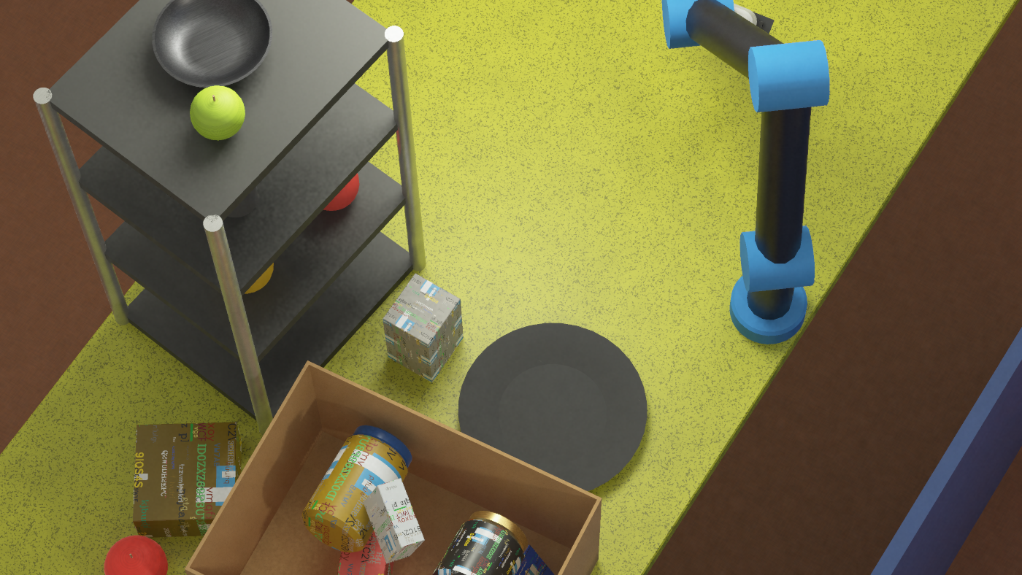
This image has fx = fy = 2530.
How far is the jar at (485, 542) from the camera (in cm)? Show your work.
True size ~ 9.4 cm
Edge pixels: (451, 542), (527, 542)
Size in pixels = 527 - 451 = 76 px
Distance = focal length * true size / size in pixels = 2530 * 9.4 / 76 = 312.9 cm
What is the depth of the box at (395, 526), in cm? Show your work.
True size ~ 9.2 cm
Edge pixels: (380, 484), (407, 556)
Size in pixels = sqrt((407 - 380)**2 + (556 - 484)**2) = 77 px
Distance = focal length * true size / size in pixels = 2530 * 9.2 / 77 = 302.3 cm
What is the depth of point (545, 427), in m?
3.283
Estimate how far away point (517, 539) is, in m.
3.064
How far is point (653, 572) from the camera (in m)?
4.182
